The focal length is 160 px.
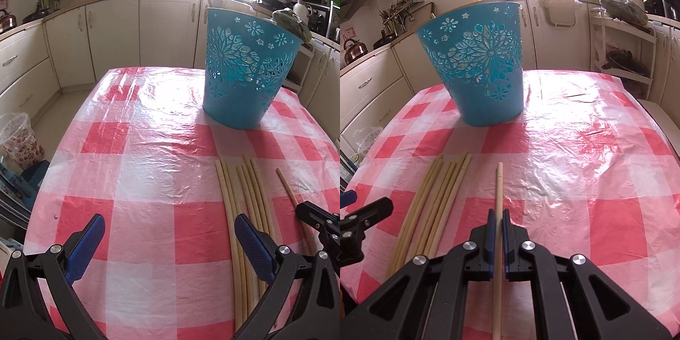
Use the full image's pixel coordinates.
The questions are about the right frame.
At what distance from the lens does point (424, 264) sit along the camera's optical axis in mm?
57

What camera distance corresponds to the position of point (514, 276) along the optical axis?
0.211 ft

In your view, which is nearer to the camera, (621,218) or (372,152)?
(621,218)

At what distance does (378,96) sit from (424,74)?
42.9cm

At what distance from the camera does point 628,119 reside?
18.5 cm

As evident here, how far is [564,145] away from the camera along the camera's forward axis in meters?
0.17

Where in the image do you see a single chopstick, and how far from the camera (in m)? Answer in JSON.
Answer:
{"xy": [499, 188], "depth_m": 0.145}

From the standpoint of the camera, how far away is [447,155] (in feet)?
0.62

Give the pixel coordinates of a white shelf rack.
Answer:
(627, 52)

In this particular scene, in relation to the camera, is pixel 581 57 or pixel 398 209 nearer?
pixel 398 209

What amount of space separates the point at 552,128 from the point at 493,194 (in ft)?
0.37

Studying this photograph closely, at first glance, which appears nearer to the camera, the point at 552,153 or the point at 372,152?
the point at 552,153

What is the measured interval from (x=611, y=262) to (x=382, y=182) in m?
0.28

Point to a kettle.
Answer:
[354,51]

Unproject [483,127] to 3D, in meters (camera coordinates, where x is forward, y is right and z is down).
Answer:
(0.215, -0.036, -0.059)

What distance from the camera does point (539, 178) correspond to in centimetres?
14.9

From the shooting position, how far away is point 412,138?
23.1 cm

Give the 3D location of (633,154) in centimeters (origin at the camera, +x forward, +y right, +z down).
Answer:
(14.6, 14.3, -1.9)

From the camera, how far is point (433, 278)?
0.06 metres

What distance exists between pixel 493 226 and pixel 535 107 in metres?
0.19
